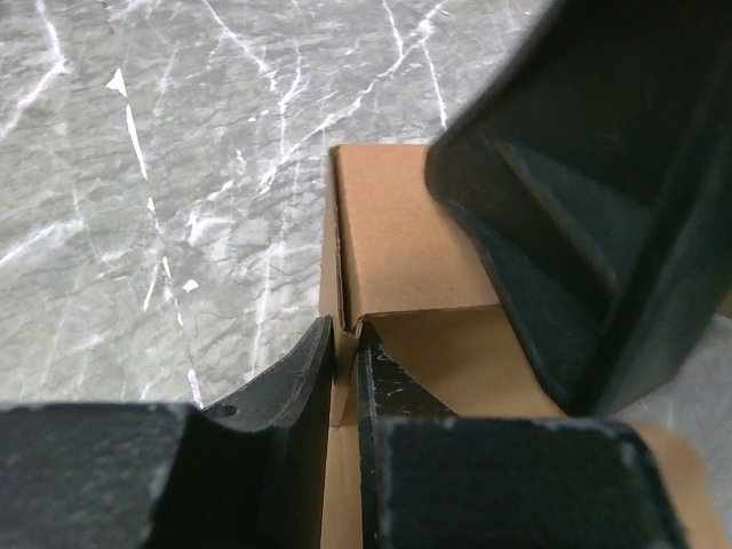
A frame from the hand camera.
1. Estimate how far the brown box at (x=403, y=269) sits to the left or right of the gripper tips.
right: 1.5 cm
